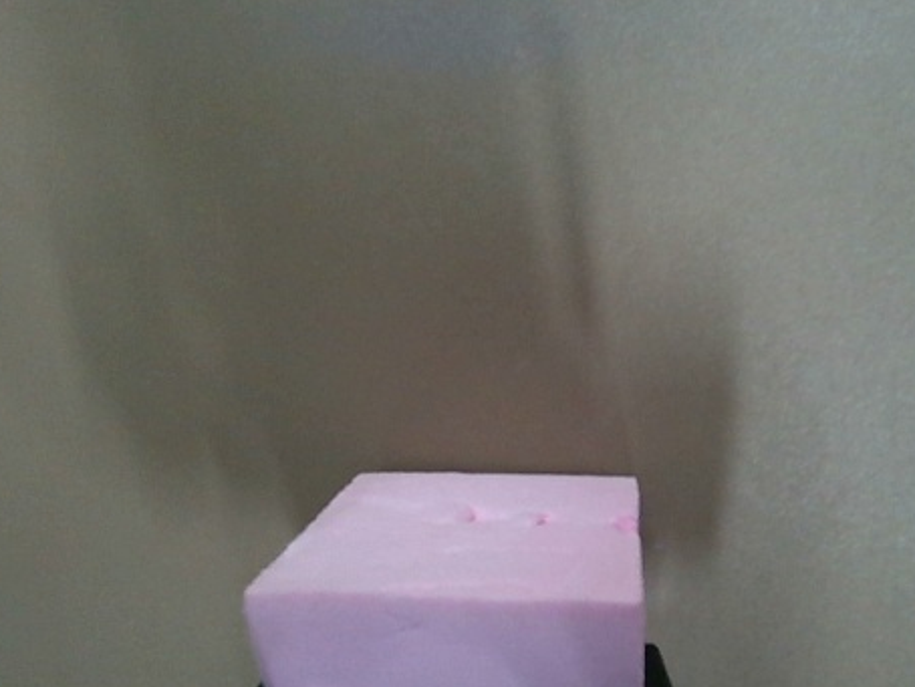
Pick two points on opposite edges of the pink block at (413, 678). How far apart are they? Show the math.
Real size ≈ 5.9 cm
Opposite edges: (265, 678), (641, 678)
Apparent size = 641 - 265 = 376 px
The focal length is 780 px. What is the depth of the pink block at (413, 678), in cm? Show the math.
Distance from the camera = focal length · real size / apparent size = 780 · 5.9 / 376 = 12.2 cm
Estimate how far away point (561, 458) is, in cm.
16.9
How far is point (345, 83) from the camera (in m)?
0.157
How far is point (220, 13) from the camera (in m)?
0.157
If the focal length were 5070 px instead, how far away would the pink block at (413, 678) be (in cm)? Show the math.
Distance from the camera = focal length · real size / apparent size = 5070 · 5.9 / 376 = 79.6 cm
